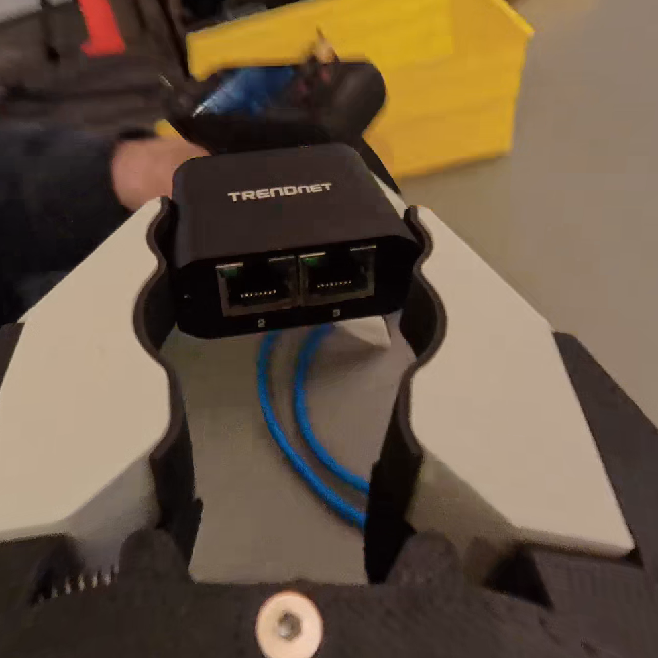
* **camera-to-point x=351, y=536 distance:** 275 millimeters
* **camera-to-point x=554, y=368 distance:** 88 millimeters
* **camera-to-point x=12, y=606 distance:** 56 millimeters
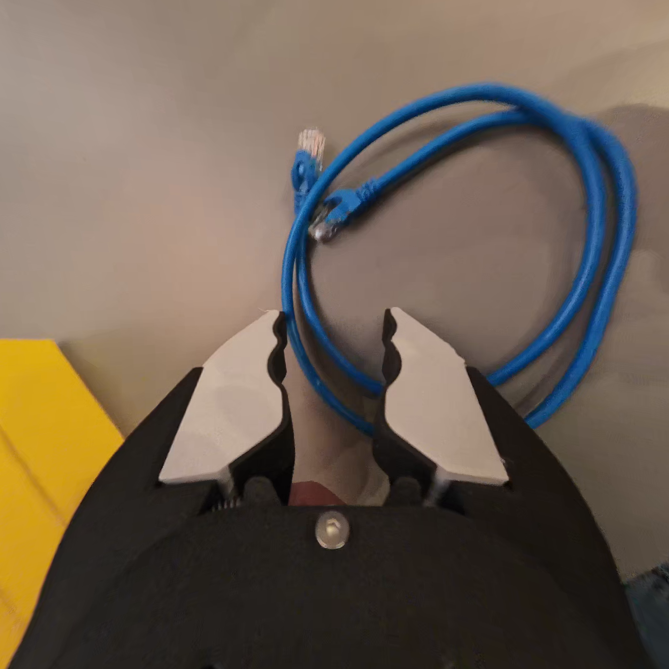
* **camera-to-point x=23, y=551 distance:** 107 millimeters
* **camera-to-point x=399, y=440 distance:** 68 millimeters
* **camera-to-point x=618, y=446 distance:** 129 millimeters
